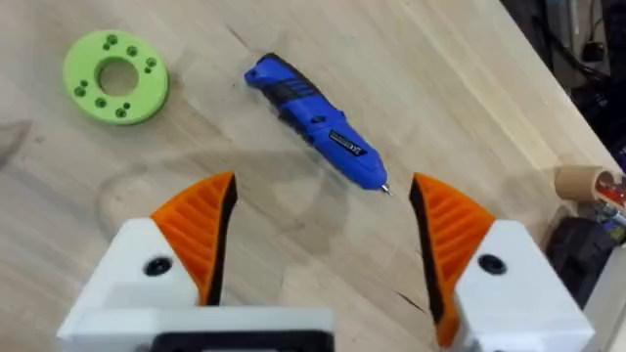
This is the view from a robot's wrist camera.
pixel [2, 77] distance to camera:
302 millimeters
